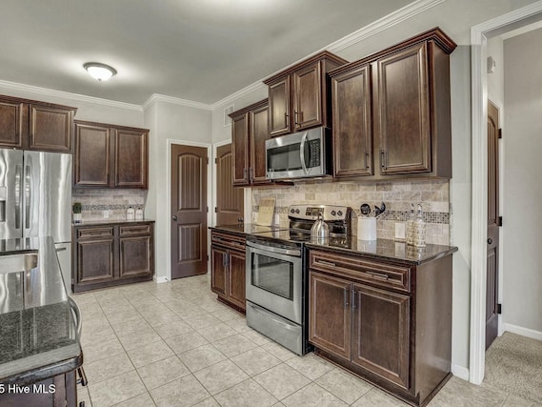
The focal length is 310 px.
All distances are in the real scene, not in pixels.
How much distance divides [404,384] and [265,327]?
129 centimetres

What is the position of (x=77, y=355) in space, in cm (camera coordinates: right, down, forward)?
(-41, 32, 66)

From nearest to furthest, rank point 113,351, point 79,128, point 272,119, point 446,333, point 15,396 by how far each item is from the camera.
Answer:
point 15,396
point 446,333
point 113,351
point 272,119
point 79,128

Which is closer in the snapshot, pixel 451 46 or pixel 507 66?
pixel 451 46

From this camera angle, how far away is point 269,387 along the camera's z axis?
2.09m

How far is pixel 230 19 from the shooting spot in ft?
8.85

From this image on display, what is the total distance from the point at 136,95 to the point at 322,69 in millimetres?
3225

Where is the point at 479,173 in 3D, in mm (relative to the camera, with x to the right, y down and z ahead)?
(1446, -204, 2121)

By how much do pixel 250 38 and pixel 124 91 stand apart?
2.40m

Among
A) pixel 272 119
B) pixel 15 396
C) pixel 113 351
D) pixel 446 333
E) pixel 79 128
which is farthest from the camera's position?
pixel 79 128

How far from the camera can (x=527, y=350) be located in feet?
8.41

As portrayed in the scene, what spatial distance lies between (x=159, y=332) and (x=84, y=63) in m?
3.10

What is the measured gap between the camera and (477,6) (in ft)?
7.06

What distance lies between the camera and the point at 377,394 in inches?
78.9

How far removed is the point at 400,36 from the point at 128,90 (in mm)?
3657

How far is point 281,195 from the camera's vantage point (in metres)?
3.80

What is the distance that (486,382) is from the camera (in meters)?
2.13

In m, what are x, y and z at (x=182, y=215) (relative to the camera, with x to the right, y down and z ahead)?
(-1.40, 0.20, 4.91)

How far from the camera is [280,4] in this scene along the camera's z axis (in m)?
2.49

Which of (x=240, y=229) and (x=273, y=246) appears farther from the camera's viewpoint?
(x=240, y=229)

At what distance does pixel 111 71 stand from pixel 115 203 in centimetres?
210

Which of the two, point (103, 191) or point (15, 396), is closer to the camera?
point (15, 396)

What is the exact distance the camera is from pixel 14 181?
3.45m
